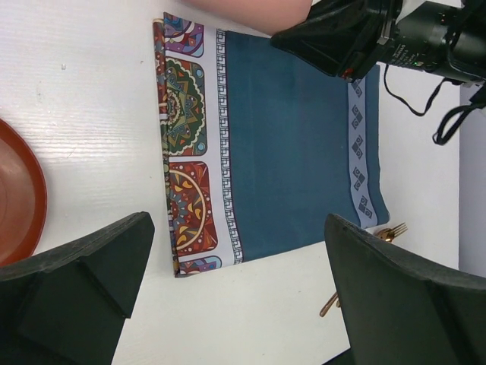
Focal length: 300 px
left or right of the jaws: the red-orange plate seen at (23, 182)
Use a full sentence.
Aligning the TCP with the red-orange plate seen at (23, 182) requires a shift to the left.
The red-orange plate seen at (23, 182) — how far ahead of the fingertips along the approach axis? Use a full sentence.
For the fingertips to be even with the red-orange plate seen at (23, 182), the arm must advance 86 millimeters.
